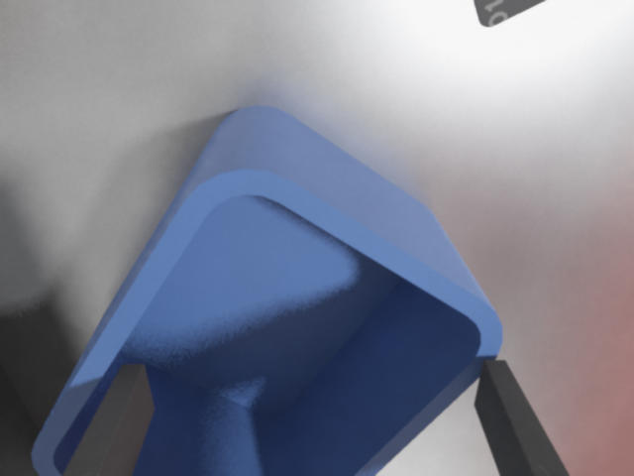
Input: So how far is the bin located at 283,316 from pixel 449,153? Round it.
Output: 0.08 meters
Input: Depth estimate for the bin located at 283,316, please. Round it.
Output: 0.18 meters
Input: Which is farther away in this picture, pixel 331,45 or pixel 588,386?
Output: pixel 588,386
Input: Is pixel 449,153 farther from the camera than pixel 472,475, or is it the other way around?
Output: pixel 472,475
Input: how far between pixel 588,386 and pixel 50,9
Round it.
Output: 0.24 meters
Input: Looking at this photo, is pixel 550,131 or pixel 50,9 farther from where the picture was taken?
Output: pixel 550,131
Input: If you stretched a string from pixel 550,131 straight to pixel 466,216, how long would it be? Round it.
Output: 0.04 meters
